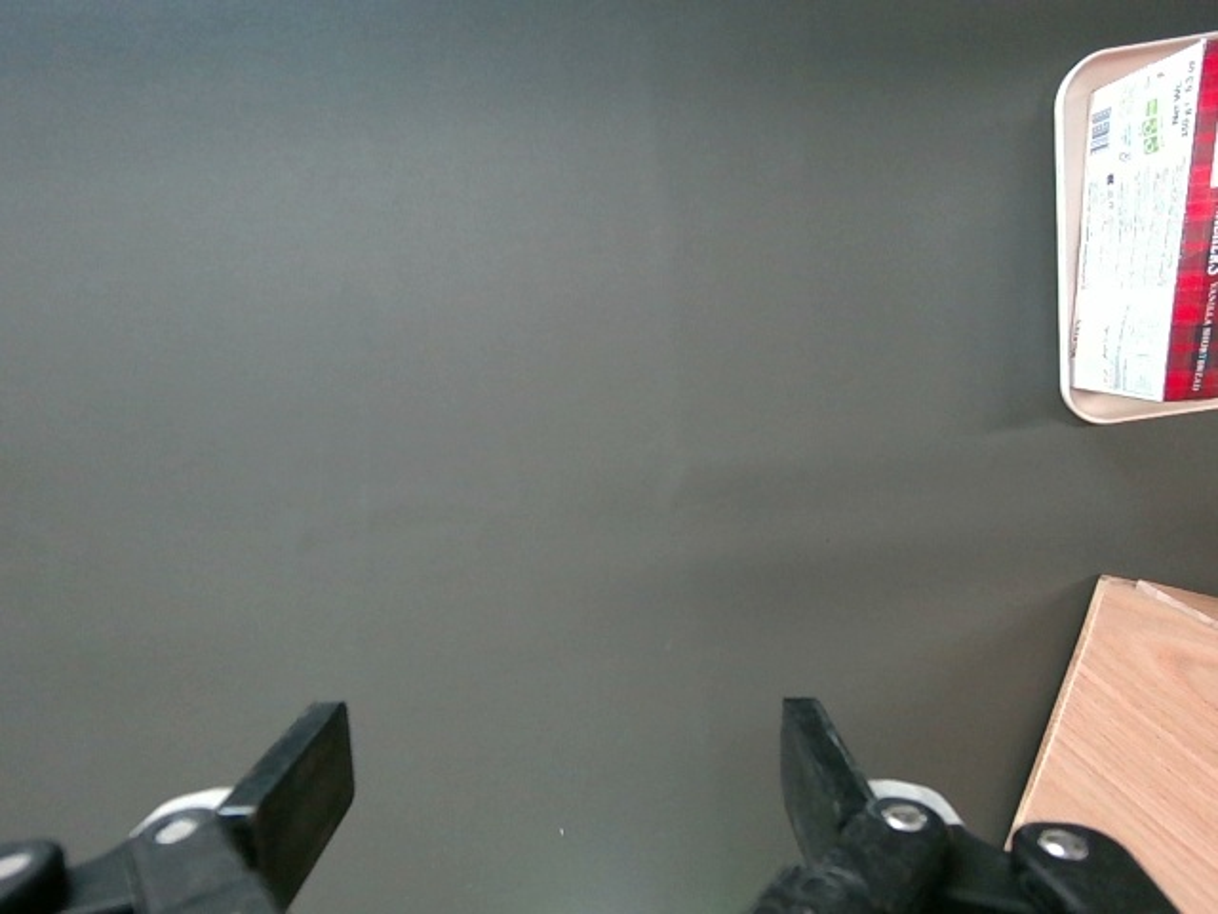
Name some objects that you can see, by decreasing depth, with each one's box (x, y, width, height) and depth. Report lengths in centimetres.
light wooden box: [1012, 577, 206, 337]; 52.4 cm
pale pink tray: [1054, 32, 164, 393]; 49.6 cm
red and white box: [1071, 40, 147, 362]; 45.4 cm

